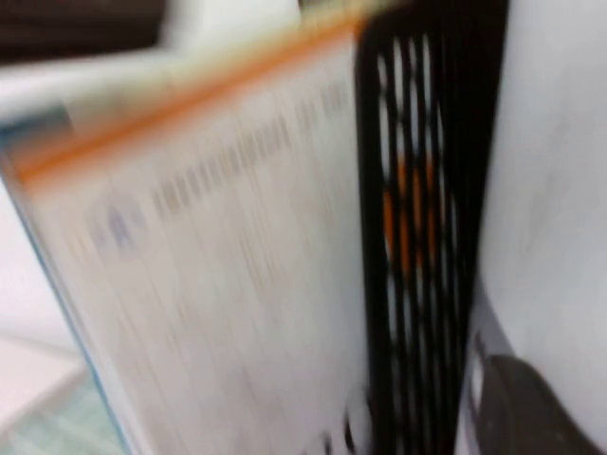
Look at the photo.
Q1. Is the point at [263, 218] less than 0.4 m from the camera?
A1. yes

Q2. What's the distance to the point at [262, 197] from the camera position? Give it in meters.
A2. about 0.177 m

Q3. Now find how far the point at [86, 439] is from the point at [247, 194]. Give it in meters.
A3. about 0.370 m

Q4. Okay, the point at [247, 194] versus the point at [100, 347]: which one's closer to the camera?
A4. the point at [100, 347]

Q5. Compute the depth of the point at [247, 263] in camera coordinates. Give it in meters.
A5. about 0.176 m

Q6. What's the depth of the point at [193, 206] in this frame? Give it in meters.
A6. about 0.157 m

